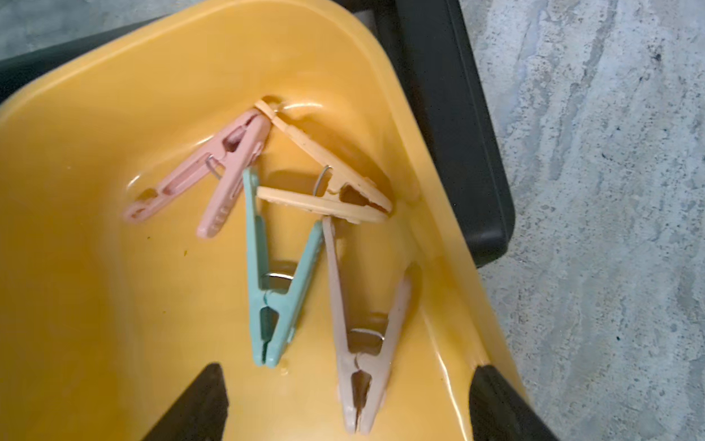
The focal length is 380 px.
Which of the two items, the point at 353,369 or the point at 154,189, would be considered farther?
the point at 154,189

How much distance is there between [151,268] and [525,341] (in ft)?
0.567

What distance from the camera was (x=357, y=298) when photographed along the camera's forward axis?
0.175m

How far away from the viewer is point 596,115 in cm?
17.3

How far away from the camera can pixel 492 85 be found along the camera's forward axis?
0.583 ft

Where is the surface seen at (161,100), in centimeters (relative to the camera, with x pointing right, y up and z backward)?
(-8.6, 5.1, -16.4)

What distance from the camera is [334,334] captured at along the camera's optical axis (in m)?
0.168

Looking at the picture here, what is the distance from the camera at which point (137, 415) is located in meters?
0.181

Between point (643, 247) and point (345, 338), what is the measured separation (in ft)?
0.432

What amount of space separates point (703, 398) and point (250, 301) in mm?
186

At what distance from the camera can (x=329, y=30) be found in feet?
0.441

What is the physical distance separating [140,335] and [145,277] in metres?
0.025

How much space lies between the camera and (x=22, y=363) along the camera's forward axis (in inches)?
5.61

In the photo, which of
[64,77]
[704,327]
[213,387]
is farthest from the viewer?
[704,327]

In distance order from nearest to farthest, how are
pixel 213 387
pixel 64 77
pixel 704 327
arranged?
pixel 213 387 < pixel 64 77 < pixel 704 327

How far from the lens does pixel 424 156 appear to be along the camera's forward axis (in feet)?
0.382

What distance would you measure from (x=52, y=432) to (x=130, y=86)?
126mm

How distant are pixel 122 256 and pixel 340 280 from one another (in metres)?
0.108

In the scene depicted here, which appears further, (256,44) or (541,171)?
(541,171)

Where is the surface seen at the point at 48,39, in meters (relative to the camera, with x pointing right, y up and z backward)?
(-0.184, 0.102, -0.214)

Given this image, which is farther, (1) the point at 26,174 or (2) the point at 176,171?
(2) the point at 176,171

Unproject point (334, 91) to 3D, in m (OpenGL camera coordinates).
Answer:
(-0.008, 0.058, -0.175)

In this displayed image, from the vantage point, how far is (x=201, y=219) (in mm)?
181
